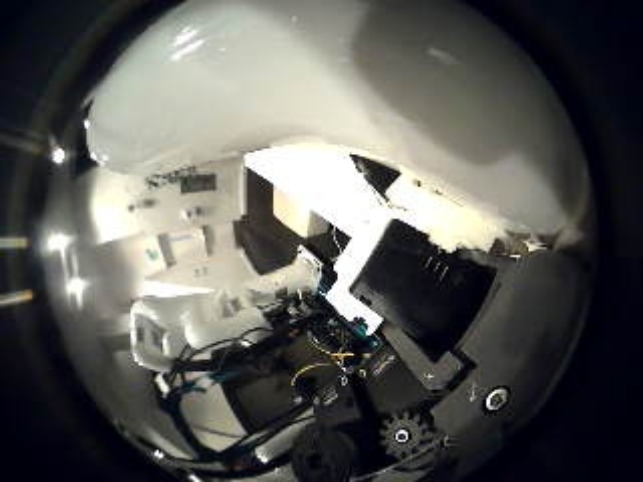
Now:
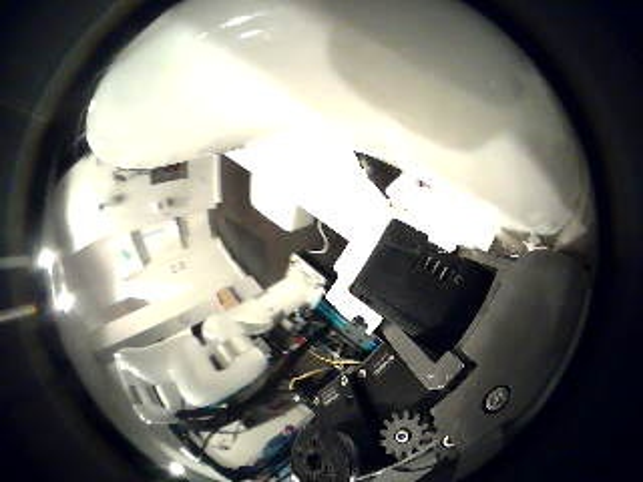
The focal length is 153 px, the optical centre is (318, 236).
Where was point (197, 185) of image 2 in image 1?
[225, 197]
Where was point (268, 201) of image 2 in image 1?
[287, 211]
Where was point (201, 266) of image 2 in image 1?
[224, 272]
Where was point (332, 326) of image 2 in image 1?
[333, 314]
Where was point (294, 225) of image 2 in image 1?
[308, 232]
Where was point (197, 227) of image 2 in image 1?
[223, 237]
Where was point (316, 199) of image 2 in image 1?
[319, 198]
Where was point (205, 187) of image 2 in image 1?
[232, 200]
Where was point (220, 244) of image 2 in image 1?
[243, 254]
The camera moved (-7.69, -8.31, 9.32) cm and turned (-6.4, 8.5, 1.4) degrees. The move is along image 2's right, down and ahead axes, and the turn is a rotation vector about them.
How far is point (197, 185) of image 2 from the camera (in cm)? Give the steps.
Match in image 1: (225, 197)
Lens distortion: too large to triangulate
Estimated depth ≈ 230.5 cm
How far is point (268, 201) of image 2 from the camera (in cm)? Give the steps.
Match in image 1: (287, 211)
Lens distortion: small
With the camera's turn undone = (287, 211) rotated by (6.4, -8.5, -1.4) degrees = (260, 193)
Shift in x = 260 - 268 = -8 px, too small to triangulate
Estimated depth ≈ 113.4 cm
